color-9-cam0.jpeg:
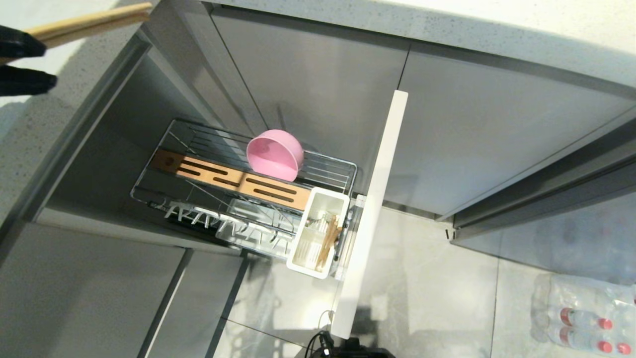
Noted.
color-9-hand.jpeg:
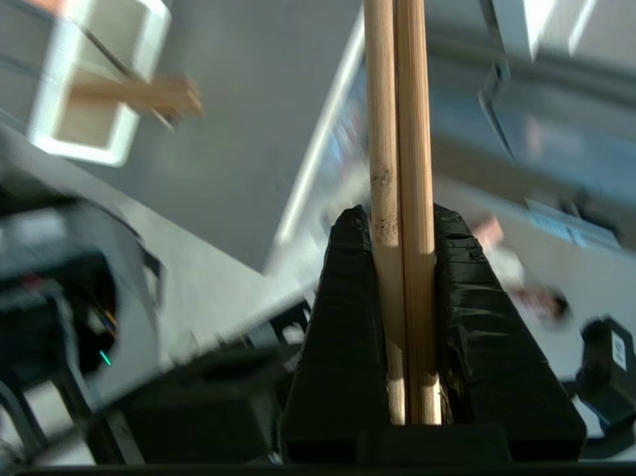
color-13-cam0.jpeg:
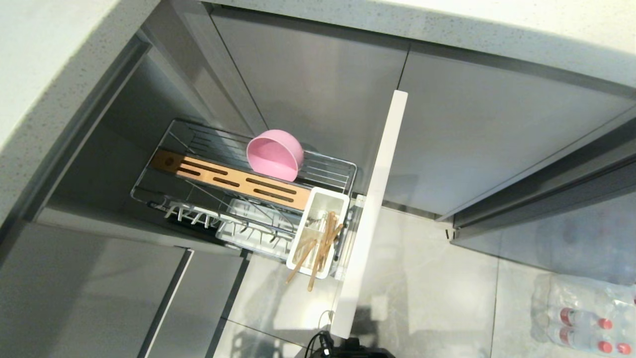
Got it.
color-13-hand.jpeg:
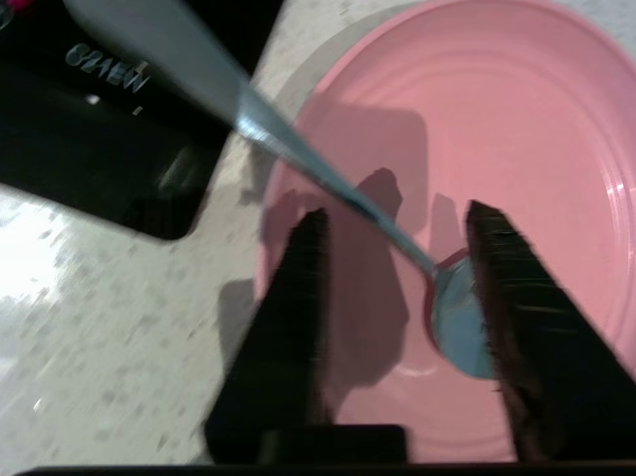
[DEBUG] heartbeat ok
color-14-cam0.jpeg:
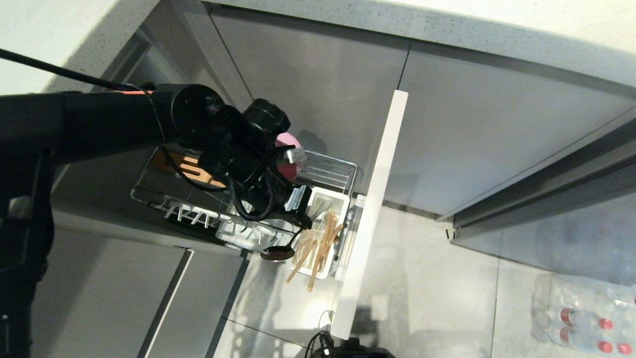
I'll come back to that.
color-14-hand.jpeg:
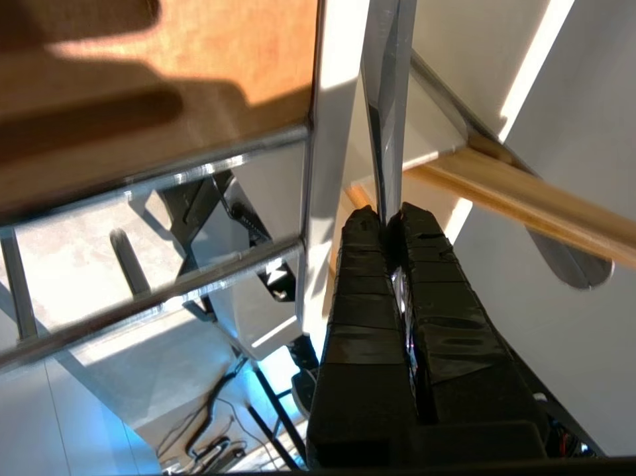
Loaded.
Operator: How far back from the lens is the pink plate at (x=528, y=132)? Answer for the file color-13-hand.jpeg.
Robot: 18.3 cm
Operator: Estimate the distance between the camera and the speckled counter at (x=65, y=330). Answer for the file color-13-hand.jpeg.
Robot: 14.3 cm
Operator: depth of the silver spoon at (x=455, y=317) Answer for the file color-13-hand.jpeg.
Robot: 16.4 cm
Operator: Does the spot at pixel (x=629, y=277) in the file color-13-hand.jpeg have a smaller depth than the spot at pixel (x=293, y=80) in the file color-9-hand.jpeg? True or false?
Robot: True
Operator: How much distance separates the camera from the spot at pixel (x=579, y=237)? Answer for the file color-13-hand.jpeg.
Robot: 19.4 cm
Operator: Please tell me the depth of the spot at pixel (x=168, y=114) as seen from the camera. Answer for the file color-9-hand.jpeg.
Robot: 44.2 cm
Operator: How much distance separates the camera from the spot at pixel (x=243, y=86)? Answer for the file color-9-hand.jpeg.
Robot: 40.5 cm
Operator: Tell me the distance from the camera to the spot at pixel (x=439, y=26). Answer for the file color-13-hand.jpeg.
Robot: 15.6 cm
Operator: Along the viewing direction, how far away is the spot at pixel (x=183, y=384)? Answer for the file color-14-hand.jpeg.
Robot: 131.6 cm
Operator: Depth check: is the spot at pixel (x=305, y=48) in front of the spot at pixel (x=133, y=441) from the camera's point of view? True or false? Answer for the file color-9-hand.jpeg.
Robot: True
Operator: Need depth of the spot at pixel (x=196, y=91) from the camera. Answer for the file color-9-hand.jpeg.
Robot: 42.7 cm
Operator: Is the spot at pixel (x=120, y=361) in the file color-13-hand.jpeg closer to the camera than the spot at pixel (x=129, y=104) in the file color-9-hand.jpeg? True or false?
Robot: True
